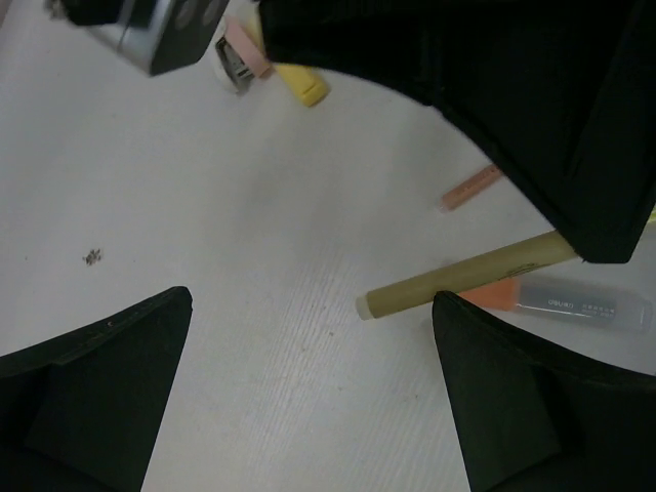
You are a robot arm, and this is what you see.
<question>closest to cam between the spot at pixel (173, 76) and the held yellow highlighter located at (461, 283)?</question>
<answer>the held yellow highlighter located at (461, 283)</answer>
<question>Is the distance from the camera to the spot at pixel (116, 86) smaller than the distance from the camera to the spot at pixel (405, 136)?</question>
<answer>nope</answer>
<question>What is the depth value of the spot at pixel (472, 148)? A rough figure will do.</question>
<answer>0.28 m</answer>
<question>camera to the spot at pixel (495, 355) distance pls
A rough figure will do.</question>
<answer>0.09 m</answer>
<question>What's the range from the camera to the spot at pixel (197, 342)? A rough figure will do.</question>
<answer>0.33 m</answer>
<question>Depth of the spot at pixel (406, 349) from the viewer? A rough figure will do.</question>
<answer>0.28 m</answer>
